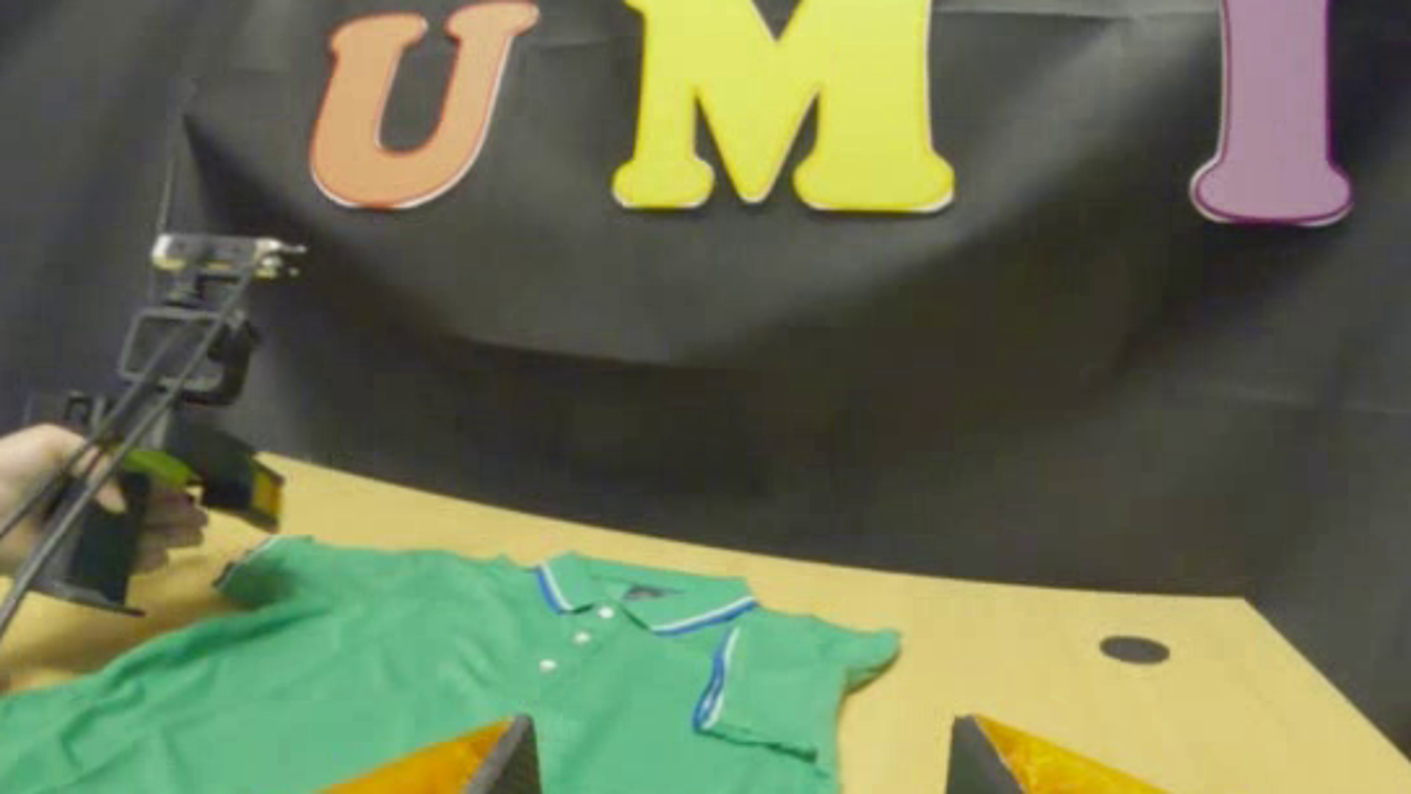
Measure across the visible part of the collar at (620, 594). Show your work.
Physical span: about 15.4 cm
Edges: (538, 581), (746, 614)
Apparent span = sqrt((746 - 538)^2 + (614 - 581)^2) = 211 px
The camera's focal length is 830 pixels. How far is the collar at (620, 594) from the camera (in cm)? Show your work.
Distance from the camera = focal length * physical span / apparent span = 830 * 15.4 / 211 = 60.6 cm
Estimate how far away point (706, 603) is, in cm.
58.4
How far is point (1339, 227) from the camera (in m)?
0.554
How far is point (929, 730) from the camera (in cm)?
42.5
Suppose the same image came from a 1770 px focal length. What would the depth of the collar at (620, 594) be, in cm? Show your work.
Distance from the camera = focal length * physical span / apparent span = 1770 * 15.4 / 211 = 129.2 cm
